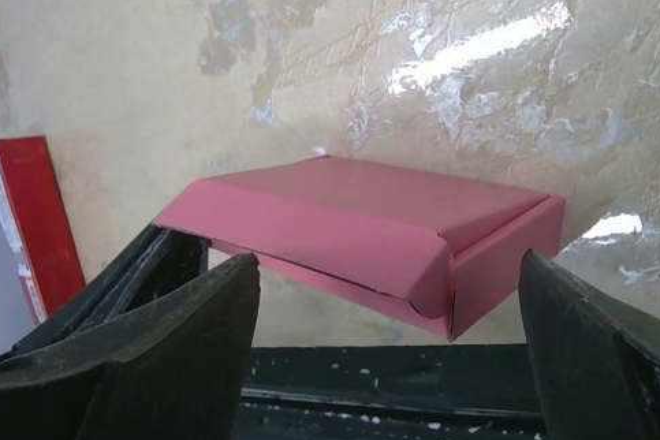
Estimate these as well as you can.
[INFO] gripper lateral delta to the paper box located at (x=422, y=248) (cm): 1.0 right
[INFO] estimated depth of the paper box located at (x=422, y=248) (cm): 14.6
